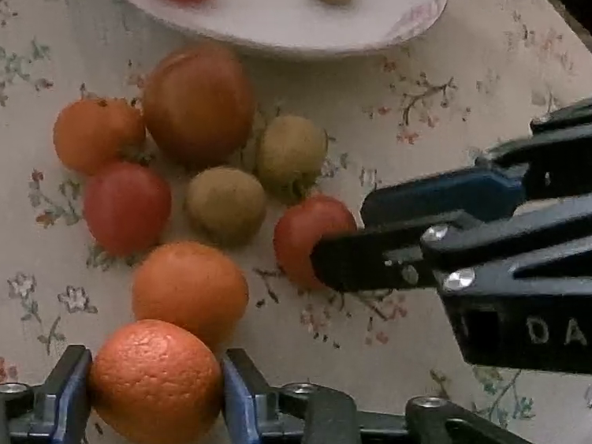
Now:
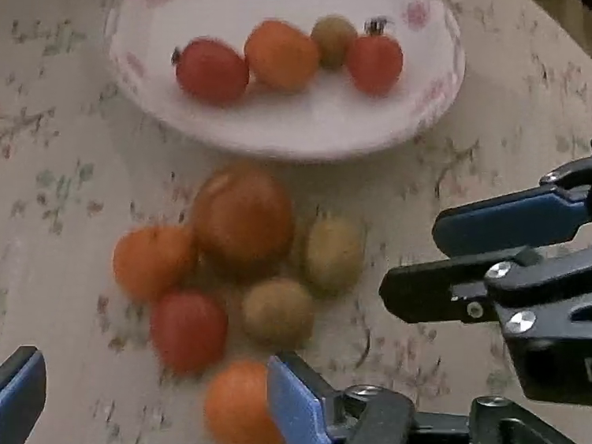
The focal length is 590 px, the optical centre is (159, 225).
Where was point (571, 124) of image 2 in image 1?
[548, 84]
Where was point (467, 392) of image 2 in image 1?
[425, 319]
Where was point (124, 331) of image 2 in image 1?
[57, 207]
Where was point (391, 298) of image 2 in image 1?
moved
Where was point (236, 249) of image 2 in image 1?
[187, 126]
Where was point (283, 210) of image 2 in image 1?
[242, 95]
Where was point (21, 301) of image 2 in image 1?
out of view
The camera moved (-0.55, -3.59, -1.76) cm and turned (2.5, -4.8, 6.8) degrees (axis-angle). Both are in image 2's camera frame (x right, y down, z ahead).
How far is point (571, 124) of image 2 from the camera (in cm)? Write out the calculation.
In image 1: (548, 84)
Lens distortion: too large to triangulate
Depth by eye ≈ 26.9 cm
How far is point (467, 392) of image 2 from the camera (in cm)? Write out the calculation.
In image 1: (425, 319)
Lens distortion: too large to triangulate
Depth by eye ≈ 20.3 cm
